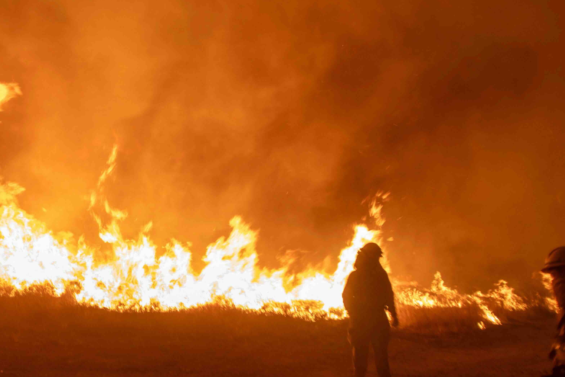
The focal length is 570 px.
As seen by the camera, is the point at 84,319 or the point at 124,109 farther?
the point at 124,109

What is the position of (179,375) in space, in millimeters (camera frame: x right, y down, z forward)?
(-1655, 2947, 8834)

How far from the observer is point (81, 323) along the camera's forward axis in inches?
442

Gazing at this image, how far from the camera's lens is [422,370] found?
1037cm

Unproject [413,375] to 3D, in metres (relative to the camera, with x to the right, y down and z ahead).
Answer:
(2.08, 3.08, 9.94)

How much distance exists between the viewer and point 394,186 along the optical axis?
2282 centimetres

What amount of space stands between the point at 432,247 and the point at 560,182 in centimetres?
1073

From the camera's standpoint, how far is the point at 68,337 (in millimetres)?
10294

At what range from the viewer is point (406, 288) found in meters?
18.9

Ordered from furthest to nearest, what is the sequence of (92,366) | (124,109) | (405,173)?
(405,173) > (124,109) > (92,366)

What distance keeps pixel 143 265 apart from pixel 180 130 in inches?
213

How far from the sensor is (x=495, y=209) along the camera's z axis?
27093mm

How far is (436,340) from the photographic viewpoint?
13344 millimetres

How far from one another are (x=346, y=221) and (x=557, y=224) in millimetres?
15971

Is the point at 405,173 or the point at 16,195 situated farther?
the point at 405,173

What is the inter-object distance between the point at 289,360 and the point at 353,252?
7.52 m

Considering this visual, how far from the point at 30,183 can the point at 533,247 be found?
22290 mm

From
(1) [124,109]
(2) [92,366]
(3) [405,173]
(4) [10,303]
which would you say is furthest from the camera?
(3) [405,173]

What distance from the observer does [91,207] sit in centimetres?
1652

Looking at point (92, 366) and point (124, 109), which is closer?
point (92, 366)

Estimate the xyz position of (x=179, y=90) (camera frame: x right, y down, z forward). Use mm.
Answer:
(-3535, -3302, 18943)

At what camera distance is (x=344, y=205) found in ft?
66.7

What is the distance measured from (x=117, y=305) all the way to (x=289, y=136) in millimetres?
9136
